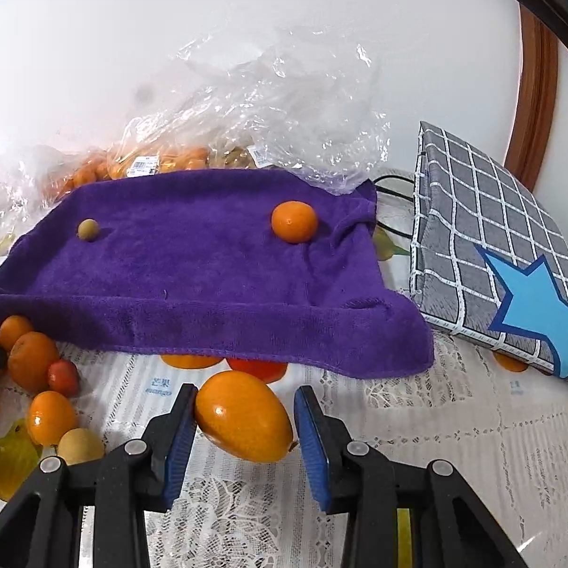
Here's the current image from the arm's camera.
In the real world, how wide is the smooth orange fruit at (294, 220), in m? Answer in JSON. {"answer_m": 0.039}
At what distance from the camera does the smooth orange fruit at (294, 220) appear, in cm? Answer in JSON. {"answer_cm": 22.7}
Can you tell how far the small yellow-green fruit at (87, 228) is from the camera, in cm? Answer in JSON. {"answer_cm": 25.9}
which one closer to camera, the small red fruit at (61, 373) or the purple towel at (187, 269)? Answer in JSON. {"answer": "small red fruit"}
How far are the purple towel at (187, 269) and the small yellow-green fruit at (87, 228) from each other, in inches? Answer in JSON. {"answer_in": 5.3}
